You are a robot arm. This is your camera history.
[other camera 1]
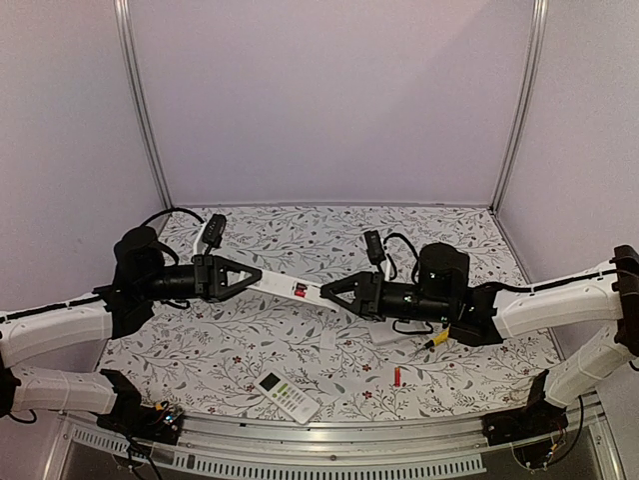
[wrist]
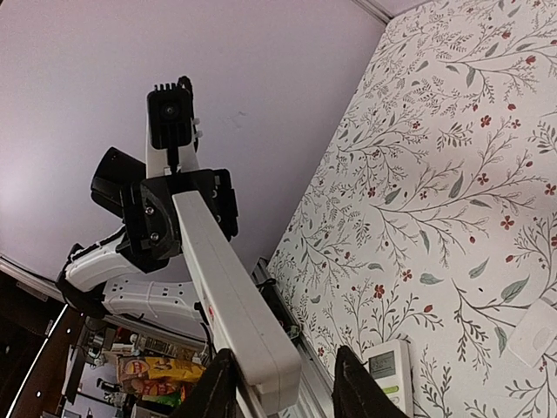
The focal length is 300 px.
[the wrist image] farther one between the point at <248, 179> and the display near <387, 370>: The point at <248, 179>
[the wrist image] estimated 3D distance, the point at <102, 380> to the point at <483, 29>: 4392 millimetres
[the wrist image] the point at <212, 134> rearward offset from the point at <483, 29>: 313 millimetres
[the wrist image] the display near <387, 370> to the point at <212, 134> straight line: 561 millimetres
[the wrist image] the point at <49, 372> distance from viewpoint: 3453 millimetres
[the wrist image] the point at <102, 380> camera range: 2884 millimetres
